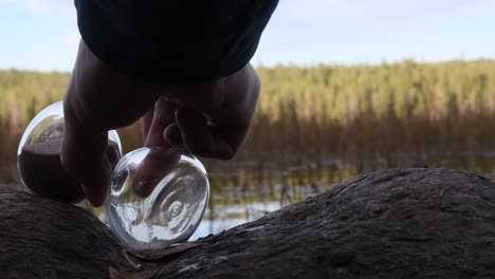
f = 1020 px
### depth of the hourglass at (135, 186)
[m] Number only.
0.699

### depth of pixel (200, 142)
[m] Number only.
0.612

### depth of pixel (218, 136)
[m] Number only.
0.621

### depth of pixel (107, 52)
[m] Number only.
0.542

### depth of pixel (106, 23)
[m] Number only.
0.535

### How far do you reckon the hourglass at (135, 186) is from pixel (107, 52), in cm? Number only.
17.5

